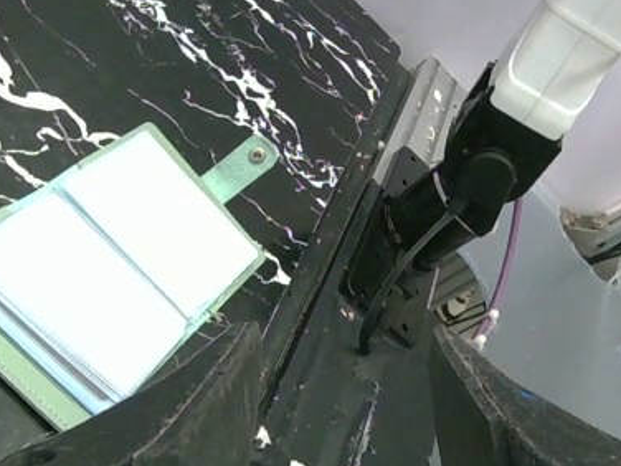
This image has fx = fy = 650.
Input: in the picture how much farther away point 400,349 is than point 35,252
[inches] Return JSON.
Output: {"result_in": 5.8}
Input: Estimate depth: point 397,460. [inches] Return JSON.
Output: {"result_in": 15.3}
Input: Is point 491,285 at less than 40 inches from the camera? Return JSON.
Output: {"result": true}
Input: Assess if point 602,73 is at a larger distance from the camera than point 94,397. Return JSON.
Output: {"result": true}
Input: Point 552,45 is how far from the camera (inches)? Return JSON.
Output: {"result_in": 14.6}
